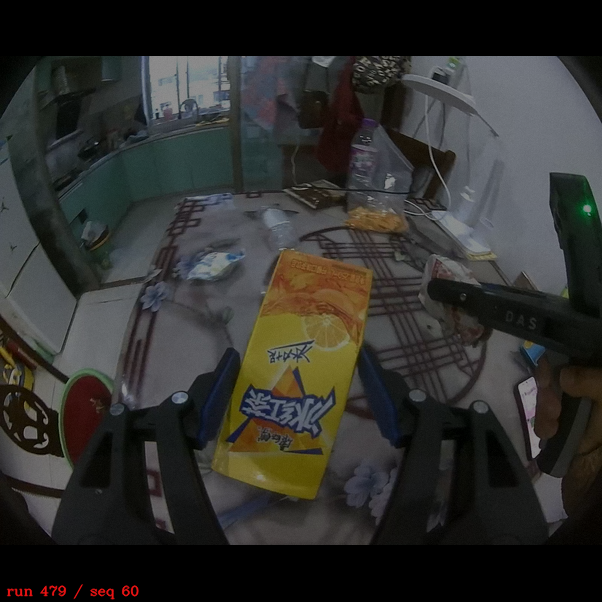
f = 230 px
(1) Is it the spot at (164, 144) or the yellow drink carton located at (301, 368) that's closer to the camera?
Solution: The yellow drink carton located at (301, 368).
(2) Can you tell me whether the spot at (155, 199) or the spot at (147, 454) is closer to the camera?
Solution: The spot at (147, 454).
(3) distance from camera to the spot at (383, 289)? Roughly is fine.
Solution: About 39 centimeters.
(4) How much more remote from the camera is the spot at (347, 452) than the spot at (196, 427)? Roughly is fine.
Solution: About 15 centimeters.
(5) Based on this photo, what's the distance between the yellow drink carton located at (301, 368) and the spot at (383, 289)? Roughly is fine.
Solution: About 33 centimeters.
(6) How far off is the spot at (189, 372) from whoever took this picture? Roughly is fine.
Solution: About 27 centimeters.
